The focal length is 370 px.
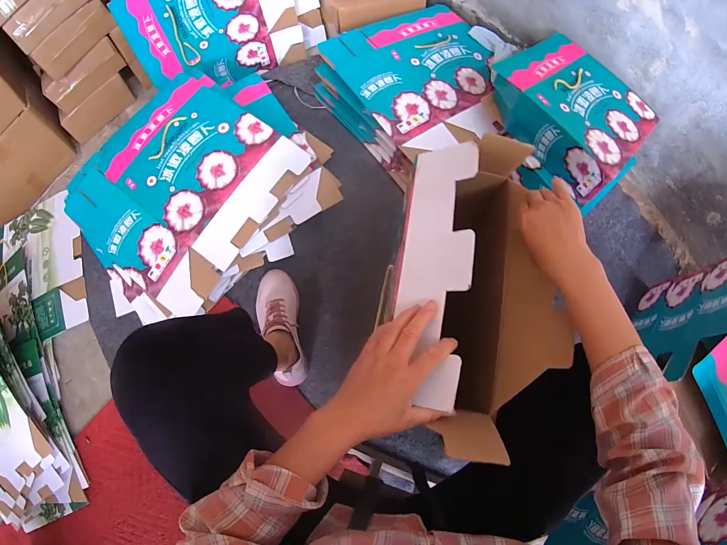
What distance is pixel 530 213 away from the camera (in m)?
0.375

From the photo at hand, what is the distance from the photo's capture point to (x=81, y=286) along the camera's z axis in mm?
812

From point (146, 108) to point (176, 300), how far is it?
527mm

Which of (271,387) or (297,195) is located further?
(297,195)

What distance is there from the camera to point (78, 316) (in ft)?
2.519

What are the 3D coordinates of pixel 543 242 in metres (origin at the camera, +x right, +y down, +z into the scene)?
(0.188, -0.032, 0.352)

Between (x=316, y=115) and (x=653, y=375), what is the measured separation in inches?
39.08

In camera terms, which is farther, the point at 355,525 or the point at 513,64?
the point at 513,64

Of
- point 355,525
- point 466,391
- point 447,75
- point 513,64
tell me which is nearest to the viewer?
point 355,525

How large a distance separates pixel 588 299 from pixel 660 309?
0.666 m

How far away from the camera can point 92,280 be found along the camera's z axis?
2.695ft

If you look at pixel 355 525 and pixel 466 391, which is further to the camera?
pixel 466 391

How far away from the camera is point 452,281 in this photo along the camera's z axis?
39.0 cm

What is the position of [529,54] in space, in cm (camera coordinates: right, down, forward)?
(40.9, -54.1, 72.3)

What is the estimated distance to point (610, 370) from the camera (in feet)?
0.902

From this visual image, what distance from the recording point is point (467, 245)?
1.283ft

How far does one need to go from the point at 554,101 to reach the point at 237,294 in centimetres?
84.6

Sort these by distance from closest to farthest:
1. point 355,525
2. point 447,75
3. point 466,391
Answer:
point 355,525
point 466,391
point 447,75

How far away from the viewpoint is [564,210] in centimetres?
35.2

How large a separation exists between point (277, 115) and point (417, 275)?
654 millimetres

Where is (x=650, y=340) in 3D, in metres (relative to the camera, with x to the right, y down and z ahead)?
(0.647, 0.151, 0.629)

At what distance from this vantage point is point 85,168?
72.1 centimetres

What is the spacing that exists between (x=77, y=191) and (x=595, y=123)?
1.252 m
